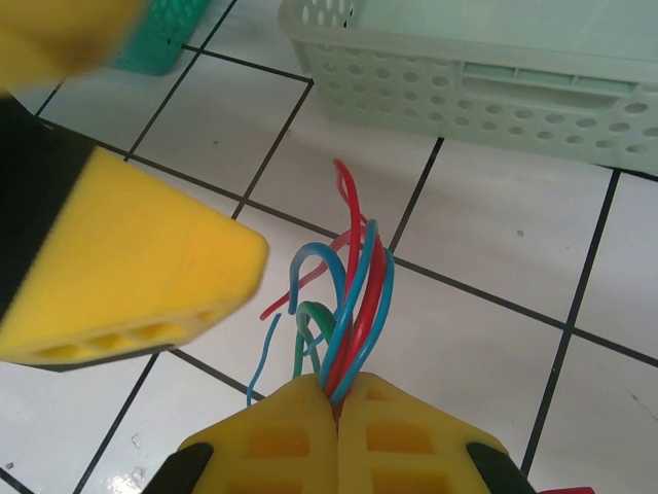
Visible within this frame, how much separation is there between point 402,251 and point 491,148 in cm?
8.5

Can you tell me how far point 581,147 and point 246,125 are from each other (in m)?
0.207

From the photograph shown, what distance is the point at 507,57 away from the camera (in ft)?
0.553

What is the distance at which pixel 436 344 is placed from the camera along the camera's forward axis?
0.213m

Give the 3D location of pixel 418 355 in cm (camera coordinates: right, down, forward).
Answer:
(4.7, 5.4, 21.2)

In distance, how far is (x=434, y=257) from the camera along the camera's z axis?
0.750 ft

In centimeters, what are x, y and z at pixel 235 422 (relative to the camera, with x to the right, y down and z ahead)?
(-1.6, 3.0, 7.1)

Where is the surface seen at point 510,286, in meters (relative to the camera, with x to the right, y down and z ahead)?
(0.098, 0.019, 0.217)

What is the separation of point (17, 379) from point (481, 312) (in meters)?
0.274

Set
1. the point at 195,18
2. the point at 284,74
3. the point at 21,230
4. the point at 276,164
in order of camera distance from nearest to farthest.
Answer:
the point at 21,230
the point at 276,164
the point at 284,74
the point at 195,18

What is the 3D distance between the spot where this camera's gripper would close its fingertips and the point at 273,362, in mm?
136

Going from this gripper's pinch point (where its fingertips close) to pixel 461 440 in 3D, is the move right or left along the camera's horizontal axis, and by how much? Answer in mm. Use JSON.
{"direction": "right", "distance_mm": 19}

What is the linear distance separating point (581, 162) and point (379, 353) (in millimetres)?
161

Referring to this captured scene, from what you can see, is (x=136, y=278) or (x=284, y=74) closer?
(x=136, y=278)

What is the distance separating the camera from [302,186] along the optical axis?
0.845 feet

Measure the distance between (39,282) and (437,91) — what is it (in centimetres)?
19.6

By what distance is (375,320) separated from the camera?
7.2 cm

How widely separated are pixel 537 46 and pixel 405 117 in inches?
4.21

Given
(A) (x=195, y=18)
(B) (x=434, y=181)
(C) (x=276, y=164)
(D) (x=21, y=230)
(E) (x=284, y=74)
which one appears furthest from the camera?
(A) (x=195, y=18)

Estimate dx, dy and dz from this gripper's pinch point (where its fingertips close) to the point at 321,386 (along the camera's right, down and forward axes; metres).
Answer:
(-0.004, -0.007, -0.010)

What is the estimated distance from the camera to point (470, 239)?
22.9 cm

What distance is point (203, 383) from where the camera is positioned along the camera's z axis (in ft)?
0.737

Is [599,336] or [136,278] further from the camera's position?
[599,336]

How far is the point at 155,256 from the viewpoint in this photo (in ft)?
0.267

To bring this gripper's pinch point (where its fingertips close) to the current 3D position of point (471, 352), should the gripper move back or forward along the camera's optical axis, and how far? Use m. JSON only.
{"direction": "forward", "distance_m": 0.116}

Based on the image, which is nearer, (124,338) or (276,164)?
(124,338)

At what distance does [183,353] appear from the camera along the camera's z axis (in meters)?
0.232
